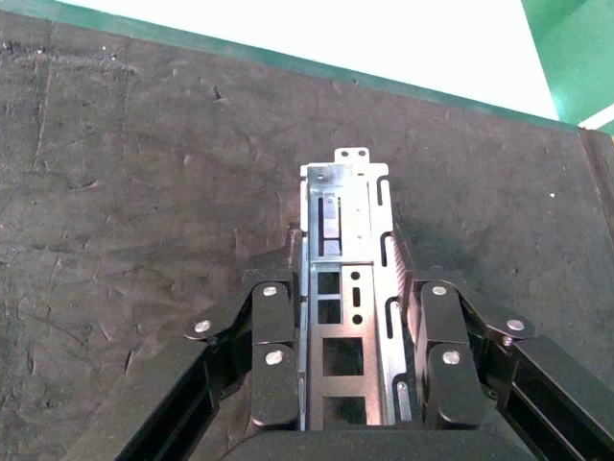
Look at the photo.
does the spot at column 32, row 148 exceed 10 centimetres in distance from the camera
Reply YES or NO. YES
Give me the depth of the spot at column 11, row 157. No need to be exact. 14 centimetres
Give the depth of the spot at column 526, row 354 relative to the camera. No need to be exact. 9 centimetres
Which one is deeper in the image, the spot at column 240, row 352 or the spot at column 103, row 32? The spot at column 103, row 32
Estimate the distance between the camera and the spot at column 564, row 272. No need to be exact. 23 centimetres
Give me the depth of the spot at column 438, row 427. No need to be exact. 8 centimetres
what's the real distance the spot at column 438, row 427 to the spot at column 11, row 157
No need to be exact. 15 centimetres
